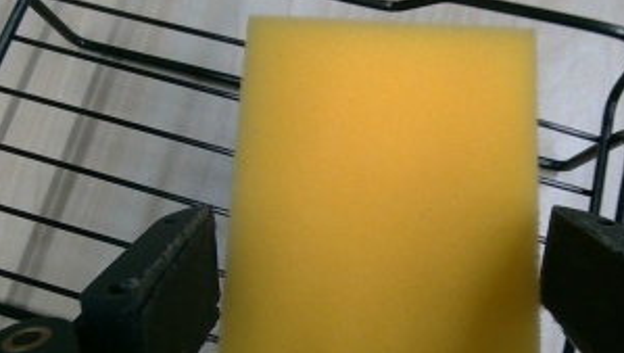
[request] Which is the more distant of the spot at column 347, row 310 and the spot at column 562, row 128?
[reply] The spot at column 562, row 128.
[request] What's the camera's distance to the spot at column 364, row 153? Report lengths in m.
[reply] 0.103 m.
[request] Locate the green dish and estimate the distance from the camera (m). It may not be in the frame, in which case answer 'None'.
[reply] None
